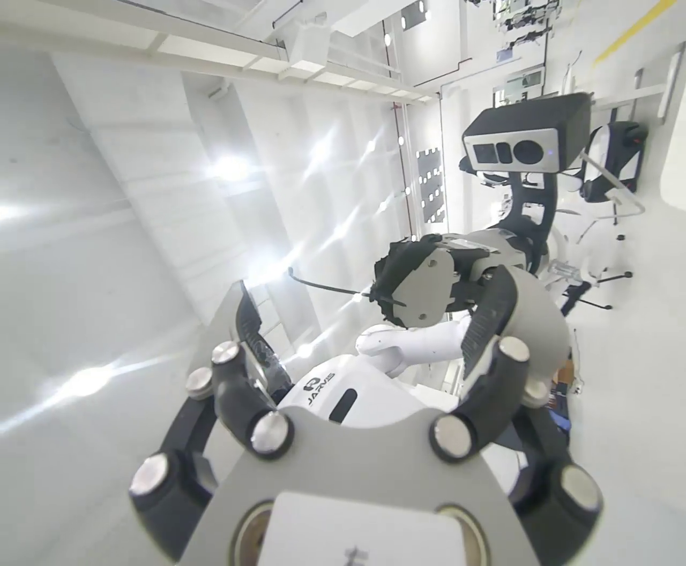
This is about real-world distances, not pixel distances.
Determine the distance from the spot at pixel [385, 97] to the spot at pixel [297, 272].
Straight-line distance, the spot at pixel [385, 97] to the spot at pixel [297, 272]: 15.4 feet.

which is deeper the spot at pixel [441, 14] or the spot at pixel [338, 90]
Of the two, the spot at pixel [441, 14] and the spot at pixel [338, 90], the farther is the spot at pixel [441, 14].

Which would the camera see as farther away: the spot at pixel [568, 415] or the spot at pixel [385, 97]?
Looking at the spot at pixel [568, 415] and the spot at pixel [385, 97], the one further back is the spot at pixel [385, 97].

